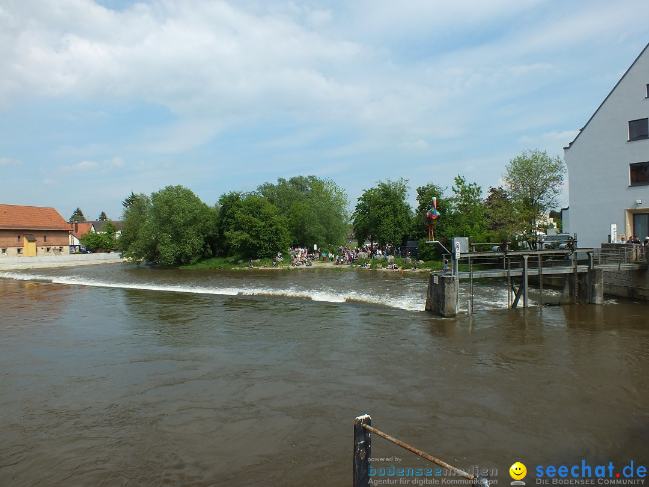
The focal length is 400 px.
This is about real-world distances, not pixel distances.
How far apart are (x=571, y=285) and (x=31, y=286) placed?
39317 millimetres

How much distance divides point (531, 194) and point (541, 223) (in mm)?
3133

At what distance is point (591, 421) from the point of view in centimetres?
733

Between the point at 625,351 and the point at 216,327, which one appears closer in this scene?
the point at 625,351

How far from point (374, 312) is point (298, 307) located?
13.0 ft

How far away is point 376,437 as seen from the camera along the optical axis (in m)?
7.15

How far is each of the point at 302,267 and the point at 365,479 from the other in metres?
41.2

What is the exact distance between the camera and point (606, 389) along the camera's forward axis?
8758mm

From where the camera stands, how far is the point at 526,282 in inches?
703

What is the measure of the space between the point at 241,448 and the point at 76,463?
8.39ft

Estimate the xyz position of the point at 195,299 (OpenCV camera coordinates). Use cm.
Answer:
(-752, 326, 2348)

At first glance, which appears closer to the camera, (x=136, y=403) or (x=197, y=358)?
(x=136, y=403)

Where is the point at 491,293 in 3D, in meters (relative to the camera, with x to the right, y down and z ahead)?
(9.76, 2.94, 23.66)

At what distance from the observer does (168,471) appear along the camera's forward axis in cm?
607

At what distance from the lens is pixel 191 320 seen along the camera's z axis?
17.5 meters

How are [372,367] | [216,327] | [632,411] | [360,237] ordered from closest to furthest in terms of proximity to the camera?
[632,411]
[372,367]
[216,327]
[360,237]

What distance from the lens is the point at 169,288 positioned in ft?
99.1

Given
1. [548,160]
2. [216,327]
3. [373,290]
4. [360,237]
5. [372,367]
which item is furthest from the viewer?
[360,237]

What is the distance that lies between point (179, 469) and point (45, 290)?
31105 mm

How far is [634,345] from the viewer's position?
1220cm

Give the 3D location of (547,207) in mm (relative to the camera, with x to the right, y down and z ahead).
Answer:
(19119, -3070, 34719)

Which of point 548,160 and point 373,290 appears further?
point 548,160

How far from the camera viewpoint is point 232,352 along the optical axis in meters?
12.3
